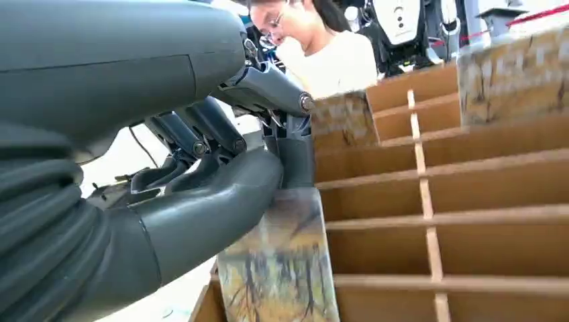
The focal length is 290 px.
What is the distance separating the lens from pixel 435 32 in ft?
5.230

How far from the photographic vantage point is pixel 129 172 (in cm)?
60.1

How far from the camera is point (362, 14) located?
1594 millimetres

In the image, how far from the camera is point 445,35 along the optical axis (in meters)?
1.546
